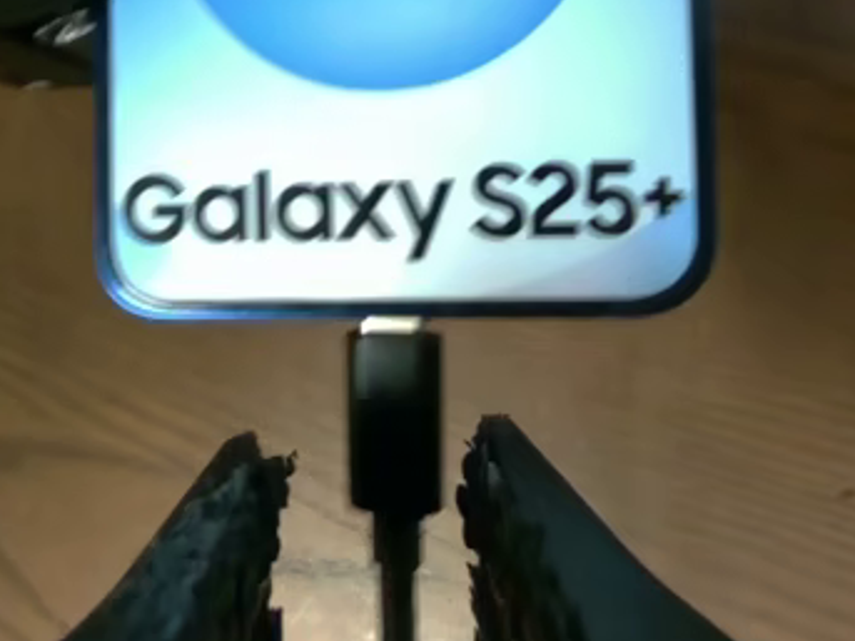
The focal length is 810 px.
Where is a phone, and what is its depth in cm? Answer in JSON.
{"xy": [405, 88], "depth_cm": 9.4}
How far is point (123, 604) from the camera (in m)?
0.062
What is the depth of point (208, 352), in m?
0.327
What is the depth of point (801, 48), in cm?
28.9
